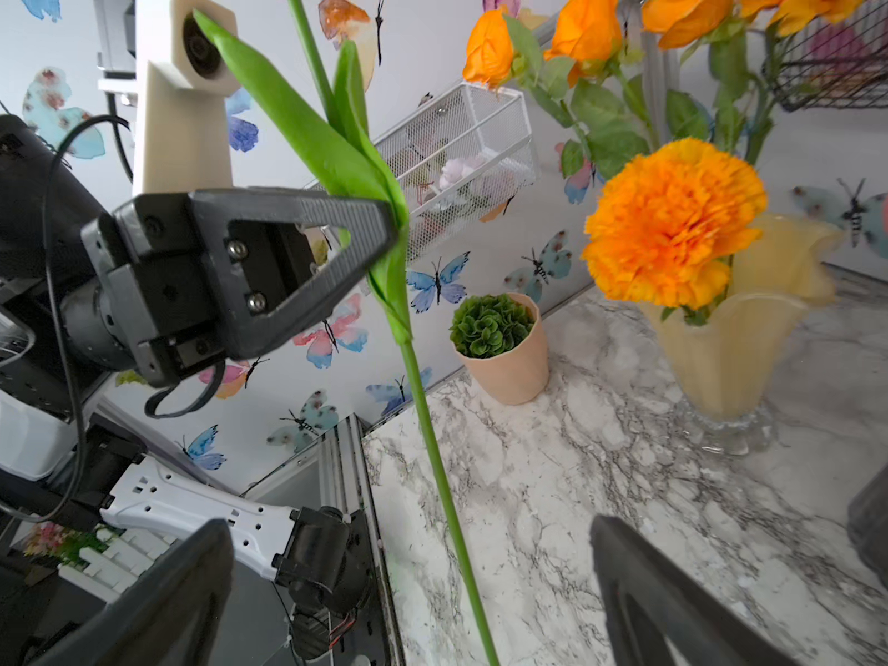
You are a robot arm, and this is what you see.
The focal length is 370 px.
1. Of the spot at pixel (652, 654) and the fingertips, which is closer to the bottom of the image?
the spot at pixel (652, 654)
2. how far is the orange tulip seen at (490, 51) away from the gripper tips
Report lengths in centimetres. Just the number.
44.5
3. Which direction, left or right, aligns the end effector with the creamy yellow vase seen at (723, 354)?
right
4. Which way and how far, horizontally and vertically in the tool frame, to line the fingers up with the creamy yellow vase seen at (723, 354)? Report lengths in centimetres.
right 26.8 / down 6.9
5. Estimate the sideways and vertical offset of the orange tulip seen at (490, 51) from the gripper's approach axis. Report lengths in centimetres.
right 8.8 / up 15.7
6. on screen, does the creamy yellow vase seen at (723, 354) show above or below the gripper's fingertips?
above
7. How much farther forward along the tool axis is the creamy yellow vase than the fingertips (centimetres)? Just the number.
21.1
